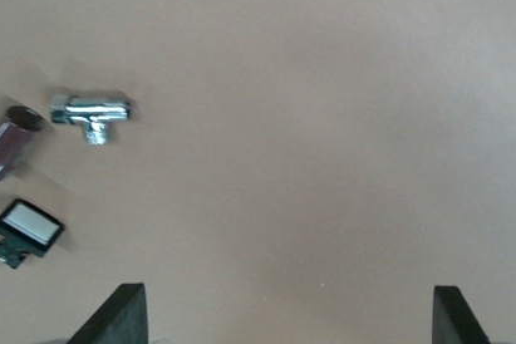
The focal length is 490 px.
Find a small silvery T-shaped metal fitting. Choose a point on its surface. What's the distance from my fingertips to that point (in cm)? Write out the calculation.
Where the fingertips would meet: pixel (289, 312), depth ~ 16.4 cm
Small silvery T-shaped metal fitting: pixel (94, 113), depth ~ 38.5 cm
Forward = object depth - fingertip depth = 38.5 - 16.4 = 22.1 cm
Right of the fingertips ~ -16.9 cm
Down from the fingertips ~ -7.4 cm
Straight-line distance = sqrt(forward**2 + right**2 + down**2) = sqrt(22.1**2 + (-16.9)**2 + (-7.4)**2) = 28.8 cm
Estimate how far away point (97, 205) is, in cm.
43.9
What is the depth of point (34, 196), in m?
0.433
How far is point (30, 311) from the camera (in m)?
0.482
